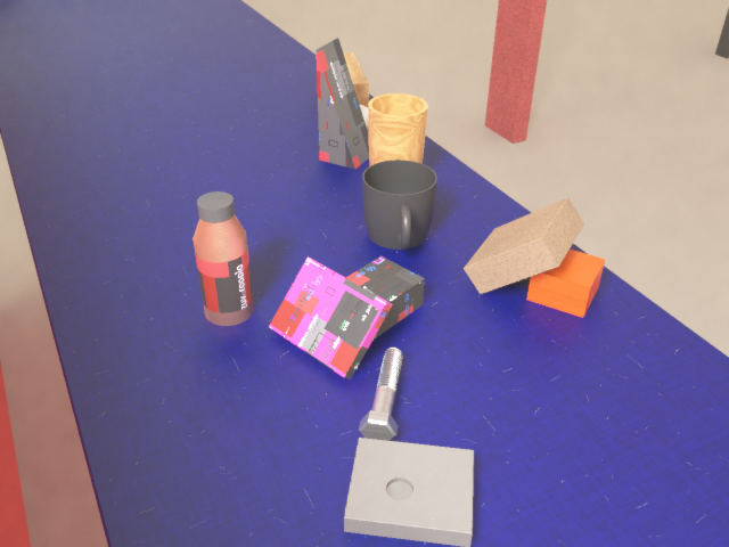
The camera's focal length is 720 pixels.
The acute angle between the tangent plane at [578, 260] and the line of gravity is 90°.
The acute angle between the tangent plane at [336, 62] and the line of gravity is 20°.
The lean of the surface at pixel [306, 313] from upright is 45°.
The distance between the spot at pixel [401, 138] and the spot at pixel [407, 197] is 119 mm.
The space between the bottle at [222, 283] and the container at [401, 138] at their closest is 242 mm.
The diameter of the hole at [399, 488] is 19 mm.
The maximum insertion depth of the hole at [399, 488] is 4 mm.
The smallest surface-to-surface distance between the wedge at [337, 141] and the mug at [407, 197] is 120 mm.
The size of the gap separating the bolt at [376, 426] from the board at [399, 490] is 7 mm.
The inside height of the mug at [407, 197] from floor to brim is 63 mm.
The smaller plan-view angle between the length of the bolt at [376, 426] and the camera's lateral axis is 80°.
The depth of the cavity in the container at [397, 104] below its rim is 96 mm.
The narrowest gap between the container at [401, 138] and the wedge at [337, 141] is 29 mm.
